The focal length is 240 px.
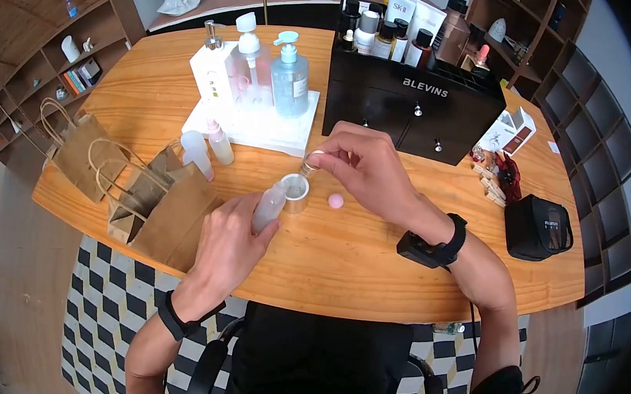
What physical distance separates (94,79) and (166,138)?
1.824 metres

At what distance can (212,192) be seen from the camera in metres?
0.293

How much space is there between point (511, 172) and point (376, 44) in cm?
41.8

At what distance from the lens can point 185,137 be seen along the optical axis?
0.341 meters

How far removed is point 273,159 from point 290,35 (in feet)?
0.711

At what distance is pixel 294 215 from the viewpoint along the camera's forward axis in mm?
380

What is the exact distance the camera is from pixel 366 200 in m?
0.251

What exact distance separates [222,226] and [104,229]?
30.0cm

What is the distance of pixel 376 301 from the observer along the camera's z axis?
33.2 cm

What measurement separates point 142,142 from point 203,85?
19.5 cm

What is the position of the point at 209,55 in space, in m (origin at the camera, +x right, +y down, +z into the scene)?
(-0.180, -0.248, 0.334)

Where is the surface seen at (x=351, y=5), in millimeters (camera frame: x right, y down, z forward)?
(67, -306, 291)

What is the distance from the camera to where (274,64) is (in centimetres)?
36.4

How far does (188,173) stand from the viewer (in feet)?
0.768

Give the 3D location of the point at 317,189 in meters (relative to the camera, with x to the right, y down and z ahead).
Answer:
(0.003, -0.012, 0.400)

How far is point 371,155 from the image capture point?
0.761ft

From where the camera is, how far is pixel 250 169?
0.408m

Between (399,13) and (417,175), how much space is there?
0.291 meters
